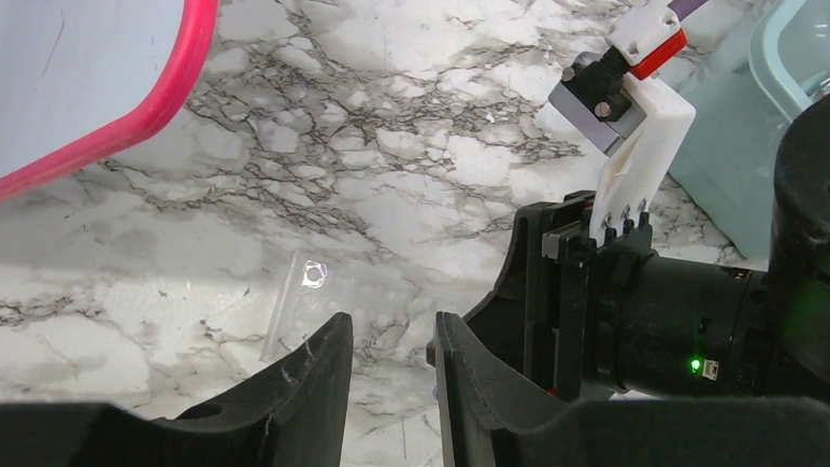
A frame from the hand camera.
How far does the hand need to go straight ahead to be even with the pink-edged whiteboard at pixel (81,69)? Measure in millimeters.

47

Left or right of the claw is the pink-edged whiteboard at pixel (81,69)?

left

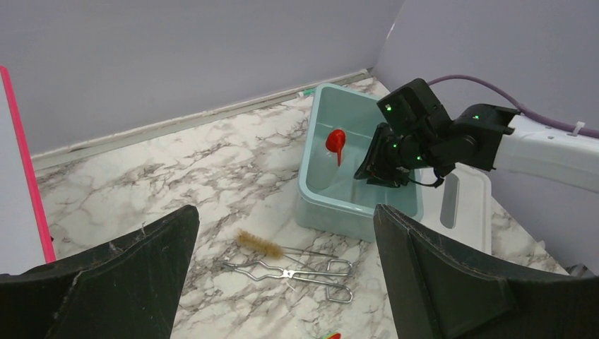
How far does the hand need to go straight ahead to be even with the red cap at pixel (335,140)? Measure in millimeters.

320

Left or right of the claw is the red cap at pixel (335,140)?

right

